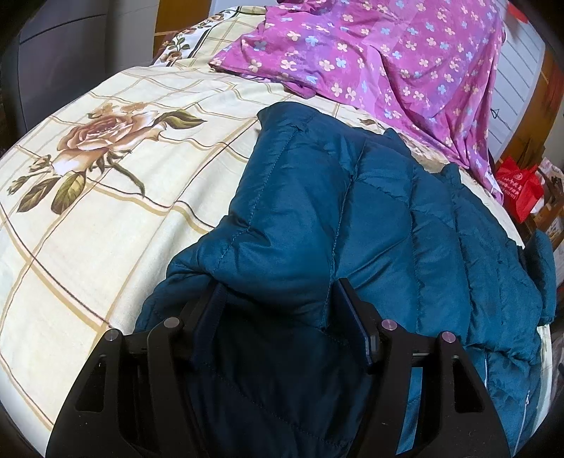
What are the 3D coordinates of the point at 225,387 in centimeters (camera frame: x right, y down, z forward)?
(-2.4, 7.1, 7.8)

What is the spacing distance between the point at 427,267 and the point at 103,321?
0.692ft

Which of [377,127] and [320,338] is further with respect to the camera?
[377,127]

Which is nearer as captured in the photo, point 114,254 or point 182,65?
point 114,254

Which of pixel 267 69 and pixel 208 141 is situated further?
pixel 267 69

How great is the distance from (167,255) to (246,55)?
58.6 centimetres

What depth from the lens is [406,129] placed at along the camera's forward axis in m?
0.66

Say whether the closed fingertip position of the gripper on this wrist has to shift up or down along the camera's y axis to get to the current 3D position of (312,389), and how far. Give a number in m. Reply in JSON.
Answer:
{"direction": "down", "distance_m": 0.039}

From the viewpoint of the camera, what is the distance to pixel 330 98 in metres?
0.50

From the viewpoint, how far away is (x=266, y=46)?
435 millimetres

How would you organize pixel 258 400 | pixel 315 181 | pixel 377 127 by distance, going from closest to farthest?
pixel 258 400 < pixel 315 181 < pixel 377 127

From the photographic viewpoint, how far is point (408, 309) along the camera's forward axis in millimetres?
106

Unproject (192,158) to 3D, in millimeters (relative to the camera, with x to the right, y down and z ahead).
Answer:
(-86, -72, 194)

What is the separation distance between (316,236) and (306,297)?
0.03 meters

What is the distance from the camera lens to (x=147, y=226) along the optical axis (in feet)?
0.45

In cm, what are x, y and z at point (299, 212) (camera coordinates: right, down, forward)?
(1.1, -1.0, 11.5)

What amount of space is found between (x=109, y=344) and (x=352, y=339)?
9.4cm

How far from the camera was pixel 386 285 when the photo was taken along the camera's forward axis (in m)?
0.11

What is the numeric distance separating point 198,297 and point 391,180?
16.7 cm

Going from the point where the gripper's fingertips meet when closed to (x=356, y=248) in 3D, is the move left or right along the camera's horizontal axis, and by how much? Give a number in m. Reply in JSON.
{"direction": "right", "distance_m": 0.045}

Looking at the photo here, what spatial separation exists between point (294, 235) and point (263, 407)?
8.5 cm

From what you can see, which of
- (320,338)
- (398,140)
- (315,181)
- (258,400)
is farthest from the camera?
(398,140)

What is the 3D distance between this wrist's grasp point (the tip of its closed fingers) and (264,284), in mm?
34

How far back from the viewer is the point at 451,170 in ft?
0.94

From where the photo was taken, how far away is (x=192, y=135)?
0.22m

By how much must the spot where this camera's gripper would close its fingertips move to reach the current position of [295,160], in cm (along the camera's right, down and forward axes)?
(1.1, -8.0, 0.5)

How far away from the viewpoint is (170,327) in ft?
0.22
